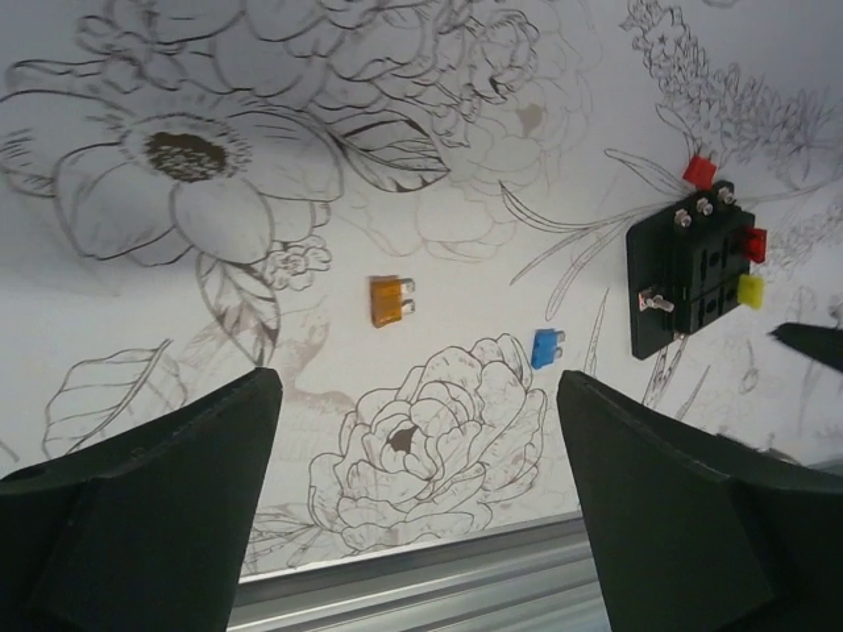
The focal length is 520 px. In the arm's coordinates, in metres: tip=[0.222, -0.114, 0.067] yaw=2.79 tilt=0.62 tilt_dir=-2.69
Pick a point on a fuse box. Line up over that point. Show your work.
Fuse box: at (692, 283)
Going straight down, the gripper lands at: (333, 299)
Error right in the picture ≈ 0.182 m
Error up in the picture ≈ -0.017 m, after correcting for the viewing angle (in raw pixels, the point is above the landing spot)
Picture right, in the arm's axes = (cos(yaw), sin(yaw)) = (cos(2.79), sin(2.79)) = (-0.939, 0.344)
Picture up, in the arm's axes = (-sin(yaw), cos(yaw)) = (-0.344, -0.939)
Move = error right × picture right + error up × picture up = 0.182 × (-0.939, 0.344) + (-0.017) × (-0.344, -0.939) = (-0.165, 0.079) m
Goal = tip + move = (0.222, -0.114) + (-0.165, 0.079) = (0.057, -0.035) m
Length of the move = √((-0.165)² + 0.079²) = 0.183 m
Lined up before moving (within 0.02 m)? 0.183 ≥ 0.02, so no
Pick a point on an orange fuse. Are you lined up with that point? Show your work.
Orange fuse: at (389, 300)
Going straight down, the gripper lands at: (333, 299)
Error right in the picture ≈ 0.023 m
Error up in the picture ≈ -0.003 m
Picture right, in the arm's axes = (cos(yaw), sin(yaw)) = (cos(2.79), sin(2.79)) = (-0.939, 0.344)
Picture up, in the arm's axes = (-sin(yaw), cos(yaw)) = (-0.344, -0.939)
Move = error right × picture right + error up × picture up = 0.023 × (-0.939, 0.344) + (-0.003) × (-0.344, -0.939) = (-0.021, 0.011) m
Goal = tip + move = (0.222, -0.114) + (-0.021, 0.011) = (0.201, -0.103) m
Length of the move = √((-0.021)² + 0.011²) = 0.024 m
Lined up (within 0.02 m)? 0.024 ≥ 0.02, so no
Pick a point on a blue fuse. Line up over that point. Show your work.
Blue fuse: at (547, 348)
Going straight down, the gripper lands at: (333, 299)
Error right in the picture ≈ 0.108 m
Error up in the picture ≈ -0.047 m
Picture right, in the arm's axes = (cos(yaw), sin(yaw)) = (cos(2.79), sin(2.79)) = (-0.939, 0.344)
Picture up, in the arm's axes = (-sin(yaw), cos(yaw)) = (-0.344, -0.939)
Move = error right × picture right + error up × picture up = 0.108 × (-0.939, 0.344) + (-0.047) × (-0.344, -0.939) = (-0.085, 0.081) m
Goal = tip + move = (0.222, -0.114) + (-0.085, 0.081) = (0.137, -0.033) m
Length of the move = √((-0.085)² + 0.081²) = 0.117 m
Lined up before moving (within 0.02 m)? 0.117 ≥ 0.02, so no
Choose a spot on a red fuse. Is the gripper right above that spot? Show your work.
Red fuse: at (698, 170)
Going straight down, the gripper lands at: (333, 299)
Error right in the picture ≈ 0.191 m
Error up in the picture ≈ 0.037 m
Picture right, in the arm's axes = (cos(yaw), sin(yaw)) = (cos(2.79), sin(2.79)) = (-0.939, 0.344)
Picture up, in the arm's axes = (-sin(yaw), cos(yaw)) = (-0.344, -0.939)
Move = error right × picture right + error up × picture up = 0.191 × (-0.939, 0.344) + 0.037 × (-0.344, -0.939) = (-0.192, 0.031) m
Goal = tip + move = (0.222, -0.114) + (-0.192, 0.031) = (0.030, -0.083) m
Length of the move = √((-0.192)² + 0.031²) = 0.194 m
Lined up (within 0.02 m)? 0.194 ≥ 0.02, so no
